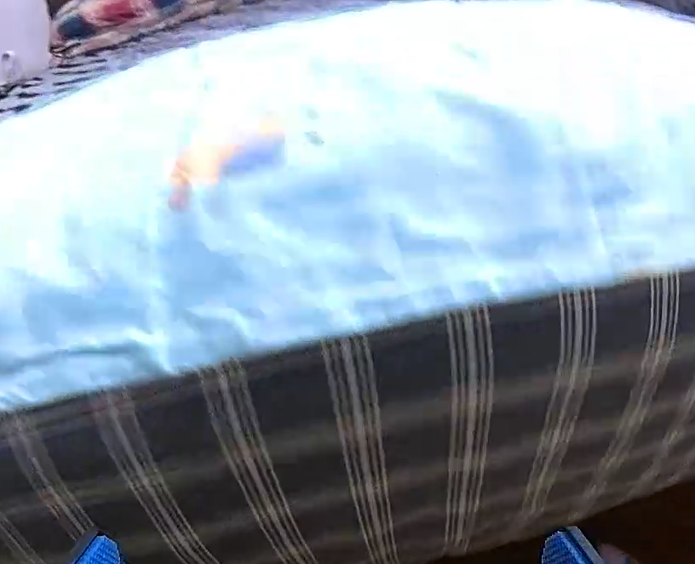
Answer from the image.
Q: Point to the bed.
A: [328, 215]
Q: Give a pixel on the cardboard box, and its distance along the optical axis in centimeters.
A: Not found
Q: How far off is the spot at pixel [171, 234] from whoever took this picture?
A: About 16.7 centimeters
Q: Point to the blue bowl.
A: Not in frame
